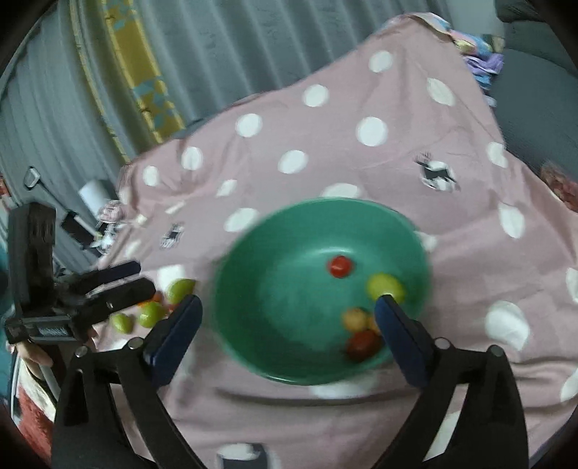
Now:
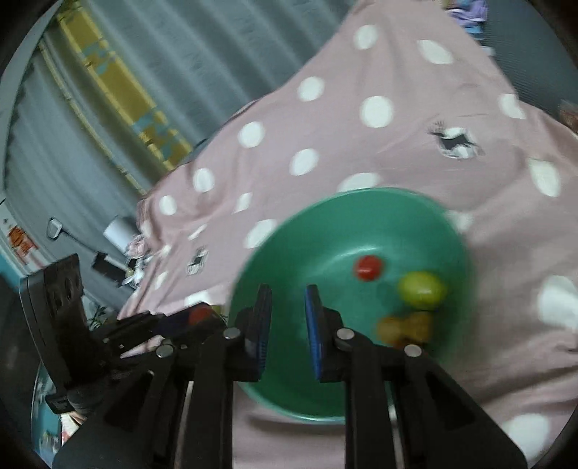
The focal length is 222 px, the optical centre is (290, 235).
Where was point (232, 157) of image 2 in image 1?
[225, 142]
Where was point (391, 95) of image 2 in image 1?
[389, 119]
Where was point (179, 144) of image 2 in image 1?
[173, 118]
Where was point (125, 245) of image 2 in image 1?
[97, 208]
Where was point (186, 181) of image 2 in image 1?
[174, 156]
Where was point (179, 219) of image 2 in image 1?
[159, 192]
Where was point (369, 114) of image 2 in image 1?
[364, 132]
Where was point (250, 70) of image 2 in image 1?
[260, 62]
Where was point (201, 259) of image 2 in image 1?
[176, 234]
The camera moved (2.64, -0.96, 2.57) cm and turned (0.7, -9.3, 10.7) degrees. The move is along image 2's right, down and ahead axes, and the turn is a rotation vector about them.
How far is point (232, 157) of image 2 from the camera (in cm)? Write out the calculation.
Same point in image 1: (225, 142)
Lens distortion: too large to triangulate
Estimated depth: about 57.6 cm
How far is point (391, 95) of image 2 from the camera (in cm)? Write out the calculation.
Same point in image 1: (389, 119)
Lens distortion: too large to triangulate
Estimated depth: about 34.2 cm
